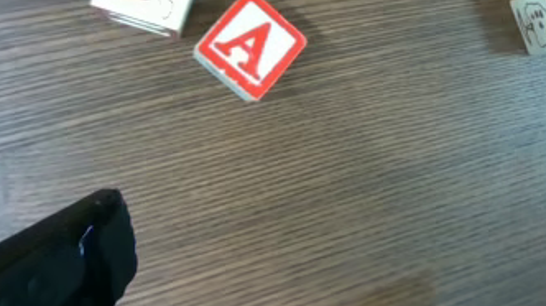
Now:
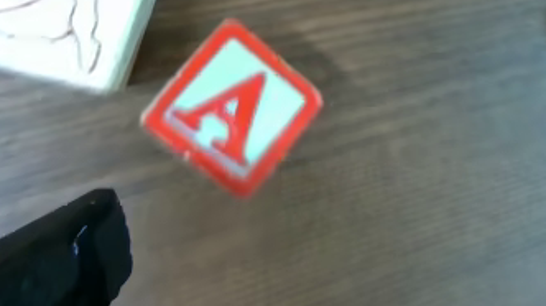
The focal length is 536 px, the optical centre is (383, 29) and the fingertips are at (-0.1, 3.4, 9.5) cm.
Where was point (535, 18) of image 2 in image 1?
[460, 2]
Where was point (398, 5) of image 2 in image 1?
out of view
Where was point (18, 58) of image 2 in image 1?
[126, 9]
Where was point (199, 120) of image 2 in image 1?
[230, 49]
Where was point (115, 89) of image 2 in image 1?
[179, 32]
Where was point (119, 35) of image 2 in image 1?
out of view
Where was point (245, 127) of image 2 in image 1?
[258, 54]
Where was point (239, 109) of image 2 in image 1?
[255, 43]
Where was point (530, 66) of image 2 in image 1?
[455, 35]
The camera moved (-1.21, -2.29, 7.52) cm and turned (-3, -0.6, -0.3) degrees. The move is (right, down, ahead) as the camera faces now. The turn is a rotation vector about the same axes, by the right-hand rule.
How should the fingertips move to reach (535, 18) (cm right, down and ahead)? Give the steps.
Match in image 1: (460, 2)
Lens distortion: small
Without the rotation = (460, 2) rotated by (3, 0.6, 0.3) degrees = (466, -26)
Parallax in x = 466 - 535 = -69 px
Pixels from centre = 466 - 383 = 83 px
Depth = (focal length × move right - pixels from centre × move ahead) / parallax = (536 × (-1.21) - 83 × 7.52) / (-69) = (-648.56 - 624.16) / (-69) = -1272.72 / (-69) = 18.4 cm
Right of the camera = (x - centre x) × depth / focal length = (535 - 383) × 18.4 / 536 = 5.2 cm
Down from the camera = (y - centre y) × depth / focal length = (18 - 29) × 18.4 / 536 = -0.4 cm
Offset = (right, down, depth) - fingertips = (5.2, -0.4, 18.4) - (-0.1, 3.4, 9.5) = (5.3, -3.8, 8.9) cm
If I closed now, would that point be between the fingertips? no
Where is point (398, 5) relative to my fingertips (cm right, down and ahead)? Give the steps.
Match in image 1: out of view, so can't triangulate
Depth by eye ≈ 16.6 cm
Right of the camera = (x - centre x) × depth / focal length = (398 - 383) × 16.6 / 536 = 0.5 cm
Down from the camera = (y - centre y) × depth / focal length = (5 - 29) × 16.6 / 536 = -0.7 cm
Offset = (right, down, depth) - fingertips = (0.5, -0.7, 16.6) - (-0.1, 3.4, 9.5) = (0.6, -4.1, 7.1) cm
If I closed now, would that point be between the fingertips? no
